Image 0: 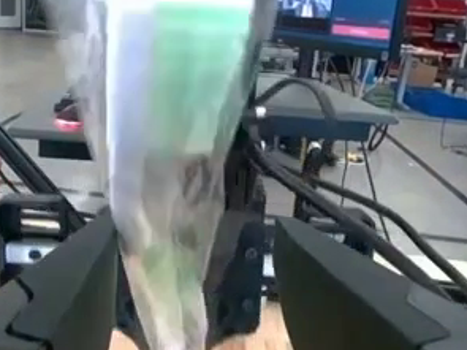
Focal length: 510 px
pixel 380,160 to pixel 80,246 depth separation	4420 mm.
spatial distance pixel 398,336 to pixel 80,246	50 mm.
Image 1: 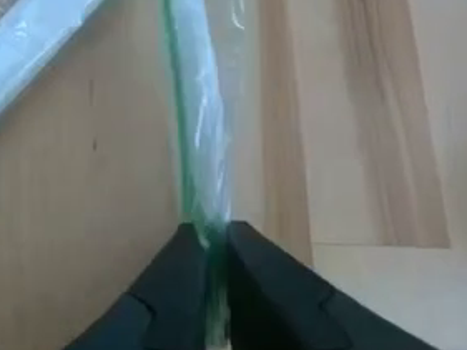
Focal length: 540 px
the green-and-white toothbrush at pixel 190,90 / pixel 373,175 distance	56 mm.
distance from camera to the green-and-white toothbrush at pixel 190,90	122 mm.
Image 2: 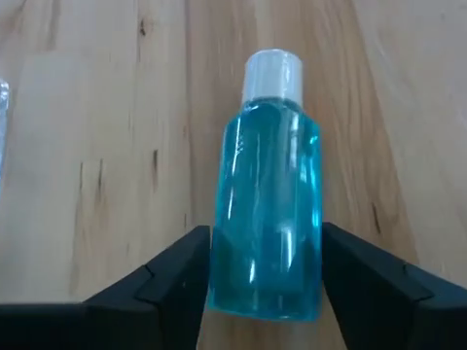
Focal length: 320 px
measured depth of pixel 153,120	137 mm.
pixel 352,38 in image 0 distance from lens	951 mm.
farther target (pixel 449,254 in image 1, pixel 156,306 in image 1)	Pixel 449,254 in image 1.
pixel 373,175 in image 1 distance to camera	147 mm.
